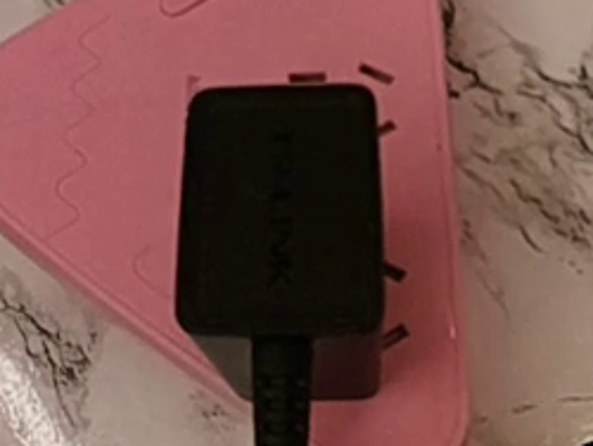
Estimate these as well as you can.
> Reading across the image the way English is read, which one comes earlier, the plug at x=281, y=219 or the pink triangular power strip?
The pink triangular power strip
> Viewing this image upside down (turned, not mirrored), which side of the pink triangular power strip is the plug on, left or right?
Left
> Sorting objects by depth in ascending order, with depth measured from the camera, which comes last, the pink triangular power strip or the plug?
The pink triangular power strip
